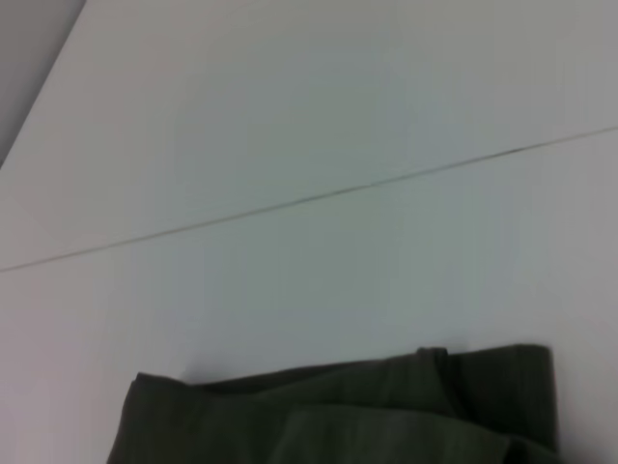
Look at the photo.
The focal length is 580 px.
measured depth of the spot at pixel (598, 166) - 29.0cm
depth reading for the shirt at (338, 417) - 26.4cm
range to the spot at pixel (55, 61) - 91.8cm
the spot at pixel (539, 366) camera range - 24.3cm
